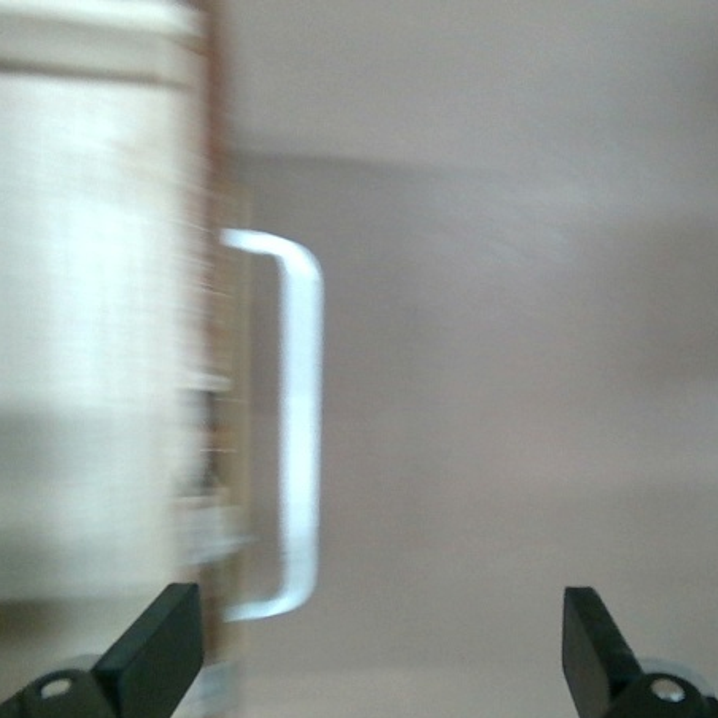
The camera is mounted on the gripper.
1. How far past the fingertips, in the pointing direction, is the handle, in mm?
246 millimeters
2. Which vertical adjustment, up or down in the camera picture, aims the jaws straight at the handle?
up
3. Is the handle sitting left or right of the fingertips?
left
